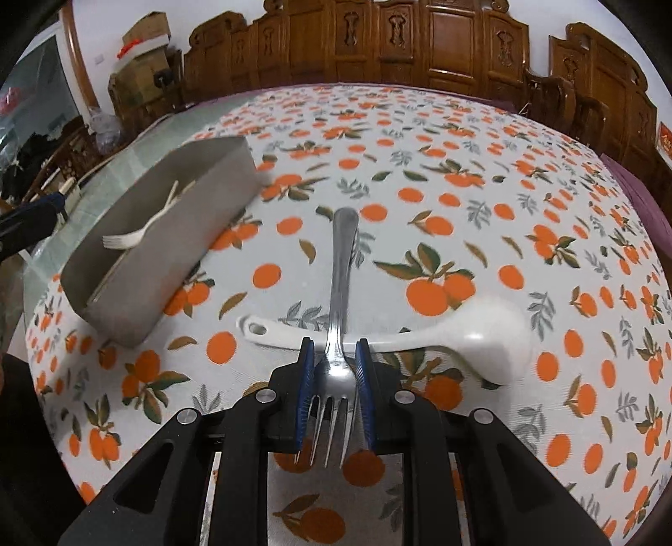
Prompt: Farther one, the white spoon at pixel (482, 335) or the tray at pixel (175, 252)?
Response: The tray is more distant.

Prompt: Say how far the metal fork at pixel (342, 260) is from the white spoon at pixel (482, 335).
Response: Roughly 0.097 meters.

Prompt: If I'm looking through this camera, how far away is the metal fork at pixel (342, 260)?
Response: 0.167 meters.

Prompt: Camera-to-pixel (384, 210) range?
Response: Depth: 0.197 meters.

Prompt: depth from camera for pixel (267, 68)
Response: Looks like 1.027 meters.

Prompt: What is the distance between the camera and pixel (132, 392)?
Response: It's about 0.127 meters away.

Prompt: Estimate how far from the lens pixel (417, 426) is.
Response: It's about 0.063 meters away.

